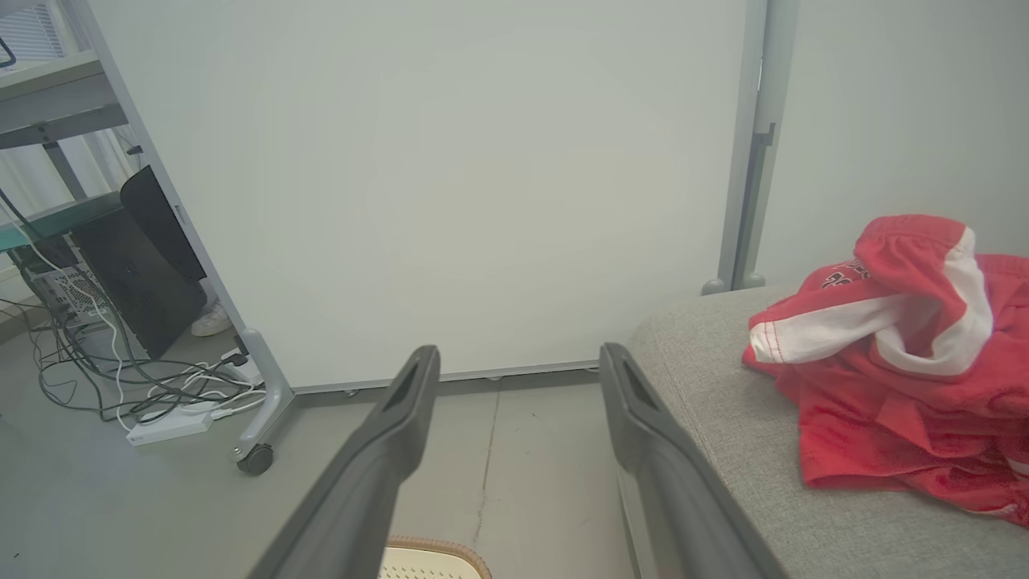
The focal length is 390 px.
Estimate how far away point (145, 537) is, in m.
0.696
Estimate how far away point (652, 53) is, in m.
0.578
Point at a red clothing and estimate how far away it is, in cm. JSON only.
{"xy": [891, 348], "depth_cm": 22.0}
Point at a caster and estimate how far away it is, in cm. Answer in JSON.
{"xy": [255, 463], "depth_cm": 78.9}
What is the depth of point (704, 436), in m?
0.313
